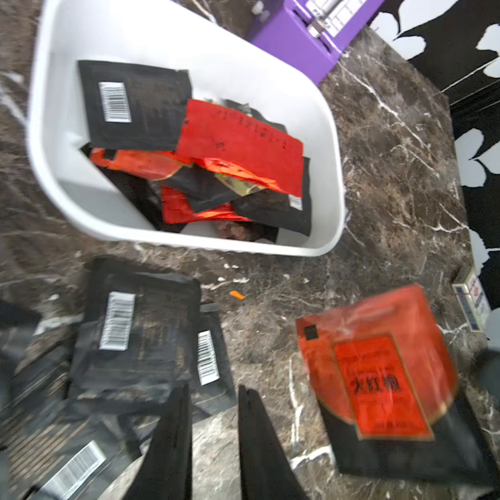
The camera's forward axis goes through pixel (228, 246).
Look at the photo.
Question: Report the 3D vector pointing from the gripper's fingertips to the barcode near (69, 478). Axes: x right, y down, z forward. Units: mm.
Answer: (-94, 85, 77)

